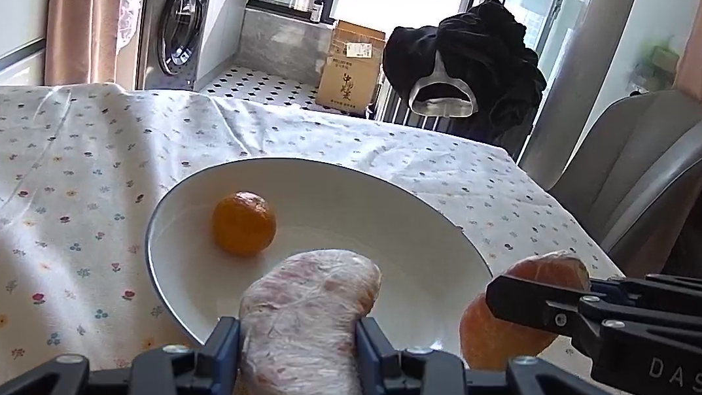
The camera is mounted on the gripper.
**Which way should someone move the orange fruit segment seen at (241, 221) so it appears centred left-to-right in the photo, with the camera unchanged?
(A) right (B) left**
A

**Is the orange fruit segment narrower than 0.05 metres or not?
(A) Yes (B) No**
A

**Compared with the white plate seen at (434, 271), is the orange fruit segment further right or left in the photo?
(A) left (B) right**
A

